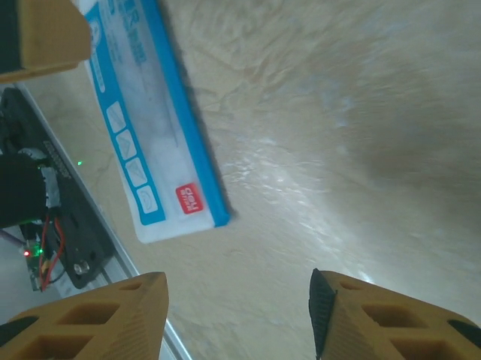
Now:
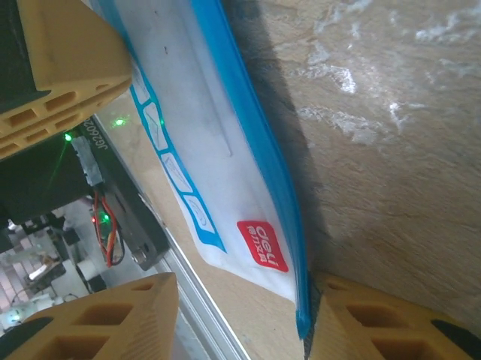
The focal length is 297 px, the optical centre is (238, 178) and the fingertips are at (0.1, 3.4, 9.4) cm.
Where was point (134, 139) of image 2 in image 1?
[103, 165]
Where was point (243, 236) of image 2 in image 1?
[178, 198]
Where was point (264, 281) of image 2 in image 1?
[188, 227]
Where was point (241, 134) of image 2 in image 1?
[184, 136]
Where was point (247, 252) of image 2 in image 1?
[180, 209]
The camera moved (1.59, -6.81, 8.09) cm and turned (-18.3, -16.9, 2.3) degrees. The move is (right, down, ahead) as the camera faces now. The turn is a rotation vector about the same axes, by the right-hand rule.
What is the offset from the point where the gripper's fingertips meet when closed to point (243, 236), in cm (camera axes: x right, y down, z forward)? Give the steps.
Match in image 1: (178, 198)
Lens distortion: small
Corrected for the turn = (178, 198) rotated by (18.3, 16.9, -2.3) degrees = (266, 102)
Parallax in y = 102 − 236 = -134 px
Pixels from centre = 102 − 178 = -76 px
Depth = (focal length × move down − pixels from centre × move ahead) / parallax = (297 × (-6.81) − (-76) × 8.09) / (-134) = (-2022.57 − (-614.84)) / (-134) = -1407.73 / (-134) = 10.5 cm
Right of the camera = (x − centre x) × depth / focal length = (243 − 238) × 10.5 / 297 = 0.2 cm
Down from the camera = (y − centre y) × depth / focal length = (236 − 178) × 10.5 / 297 = 2.1 cm
From the fingertips = (right, down, depth) − fingertips = (0.2, 2.1, 10.5) − (0.1, 3.4, 9.4) = (0.1, -1.3, 1.1) cm
Is that point where the fingertips would close? no
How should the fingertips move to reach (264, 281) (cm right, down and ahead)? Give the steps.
Match in image 1: (188, 227)
Lens distortion: small
Corrected for the turn = (188, 227) rotated by (18.3, 16.9, -2.3) degrees = (277, 131)
Parallax in y = 131 − 281 = -150 px
Pixels from centre = 131 − 178 = -47 px
Depth = (focal length × move down − pixels from centre × move ahead) / parallax = (297 × (-6.81) − (-47) × 8.09) / (-150) = (-2022.57 − (-380.23)) / (-150) = -1642.34 / (-150) = 10.9 cm
Right of the camera = (x − centre x) × depth / focal length = (264 − 238) × 10.9 / 297 = 1.0 cm
Down from the camera = (y − centre y) × depth / focal length = (281 − 178) × 10.9 / 297 = 3.8 cm
From the fingertips = (right, down, depth) − fingertips = (1.0, 3.8, 10.9) − (0.1, 3.4, 9.4) = (0.9, 0.4, 1.5) cm
Is that point where the fingertips would close? maybe
